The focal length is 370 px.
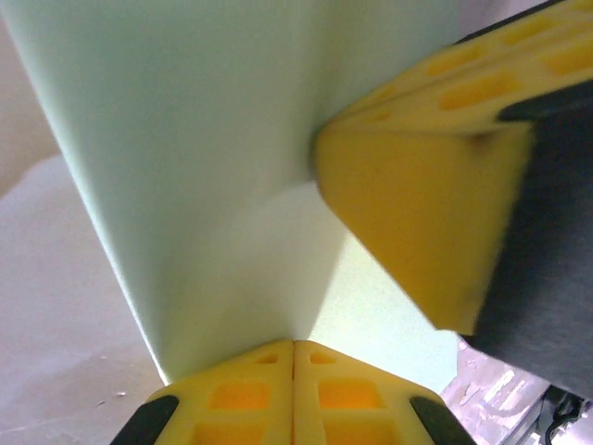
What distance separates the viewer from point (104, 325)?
2.49 inches

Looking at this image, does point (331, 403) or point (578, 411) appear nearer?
point (331, 403)

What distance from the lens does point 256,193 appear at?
7.1cm

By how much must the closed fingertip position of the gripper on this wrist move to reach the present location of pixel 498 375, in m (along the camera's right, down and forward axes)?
(0.117, 0.051, 0.110)

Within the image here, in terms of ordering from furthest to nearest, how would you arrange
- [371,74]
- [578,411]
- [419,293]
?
[578,411] > [371,74] > [419,293]

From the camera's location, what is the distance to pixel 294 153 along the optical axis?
0.240 ft

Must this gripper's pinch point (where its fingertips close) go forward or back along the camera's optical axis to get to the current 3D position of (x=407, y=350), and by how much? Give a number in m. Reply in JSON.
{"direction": "forward", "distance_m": 0.036}

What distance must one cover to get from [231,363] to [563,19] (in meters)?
0.089

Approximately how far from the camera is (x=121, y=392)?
69 mm

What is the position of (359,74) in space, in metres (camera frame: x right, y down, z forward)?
(0.014, -0.031, 0.075)

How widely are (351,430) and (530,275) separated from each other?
3.7 centimetres

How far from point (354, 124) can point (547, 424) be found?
1.193 ft

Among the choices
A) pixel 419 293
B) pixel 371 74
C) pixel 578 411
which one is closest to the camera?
pixel 419 293

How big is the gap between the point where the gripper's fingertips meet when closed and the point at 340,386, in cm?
2.4

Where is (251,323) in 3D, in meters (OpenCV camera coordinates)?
(-0.009, 0.022, 0.082)

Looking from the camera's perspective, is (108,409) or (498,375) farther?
(498,375)

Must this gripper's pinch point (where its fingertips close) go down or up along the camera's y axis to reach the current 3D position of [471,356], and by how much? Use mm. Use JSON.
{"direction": "down", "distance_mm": 26}

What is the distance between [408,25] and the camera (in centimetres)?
7.9

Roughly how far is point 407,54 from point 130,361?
8.6 cm

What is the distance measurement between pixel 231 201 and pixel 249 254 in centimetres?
1.3

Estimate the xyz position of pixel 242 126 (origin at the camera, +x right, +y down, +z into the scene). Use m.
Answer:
(-0.008, -0.017, 0.064)

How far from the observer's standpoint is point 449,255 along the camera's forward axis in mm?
48

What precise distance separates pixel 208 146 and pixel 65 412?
2.10 inches

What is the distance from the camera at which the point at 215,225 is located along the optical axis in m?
0.068

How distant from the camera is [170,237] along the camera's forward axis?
64 mm

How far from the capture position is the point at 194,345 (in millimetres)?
75

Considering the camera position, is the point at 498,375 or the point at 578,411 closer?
the point at 498,375
